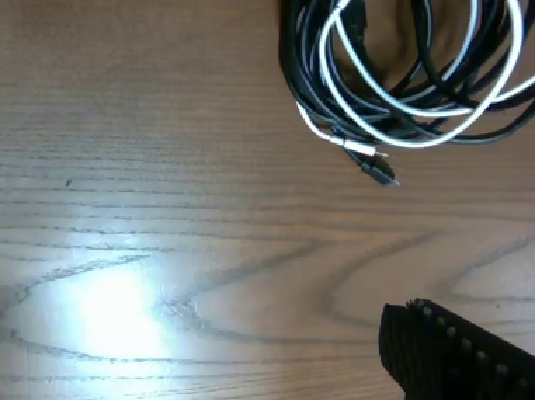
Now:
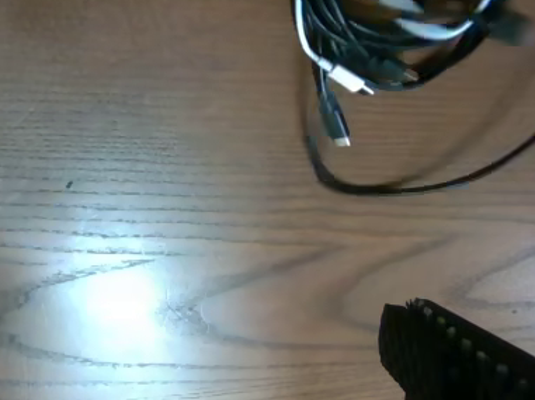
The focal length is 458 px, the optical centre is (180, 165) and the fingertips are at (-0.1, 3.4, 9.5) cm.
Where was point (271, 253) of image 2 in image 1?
[262, 248]
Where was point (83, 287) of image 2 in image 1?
[81, 282]
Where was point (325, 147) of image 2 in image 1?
[313, 147]
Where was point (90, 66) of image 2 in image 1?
[88, 71]
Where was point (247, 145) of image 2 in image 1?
[237, 145]
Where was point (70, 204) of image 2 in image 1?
[69, 201]
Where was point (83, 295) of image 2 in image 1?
[81, 290]
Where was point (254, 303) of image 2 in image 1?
[247, 298]
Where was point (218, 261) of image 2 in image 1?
[210, 257]
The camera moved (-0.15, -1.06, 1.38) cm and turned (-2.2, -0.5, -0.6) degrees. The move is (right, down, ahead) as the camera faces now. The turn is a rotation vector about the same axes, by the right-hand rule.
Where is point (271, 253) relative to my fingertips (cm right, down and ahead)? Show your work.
In image 1: (262, 248)
Lens distortion: small
Corrected for the turn = (262, 248) rotated by (2.2, 0.5, 0.6) degrees = (265, 231)
Shift in y = 231 − 253 = -22 px
Pixels from centre = 231 − 165 = 66 px
Depth = (focal length × move down − pixels from centre × move ahead) ÷ shift = (458 × (-1.06) − 66 × 1.38) ÷ (-22) = (-485.48 − 91.08) ÷ (-22) = -576.56 ÷ (-22) = 26.2 cm
Right of the camera = (x − centre x) × depth ÷ focal length = (271 − 180) × 26.2 ÷ 458 = 5.2 cm
Down from the camera = (y − centre y) × depth ÷ focal length = (253 − 165) × 26.2 ÷ 458 = 5.0 cm
From the fingertips = (right, down, depth) − fingertips = (5.2, 5.0, 26.2) − (-0.1, 3.4, 9.5) = (5.3, 1.6, 16.7) cm
Between the fingers? no
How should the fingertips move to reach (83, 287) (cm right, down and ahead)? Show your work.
In image 1: (81, 282)
Lens distortion: small
Corrected for the turn = (81, 282) rotated by (2.2, 0.5, 0.6) degrees = (85, 262)
Shift in y = 262 − 287 = -25 px
Pixels from centre = 262 − 165 = 97 px
Depth = (focal length × move down − pixels from centre × move ahead) ÷ shift = (458 × (-1.06) − 97 × 1.38) ÷ (-25) = (-485.48 − 133.86) ÷ (-25) = -619.34 ÷ (-25) = 24.8 cm
Right of the camera = (x − centre x) × depth ÷ focal length = (83 − 180) × 24.8 ÷ 458 = -5.3 cm
Down from the camera = (y − centre y) × depth ÷ focal length = (287 − 165) × 24.8 ÷ 458 = 6.6 cm
From the fingertips = (right, down, depth) − fingertips = (-5.3, 6.6, 24.8) − (-0.1, 3.4, 9.5) = (-5.2, 3.2, 15.3) cm
Between the fingers? no
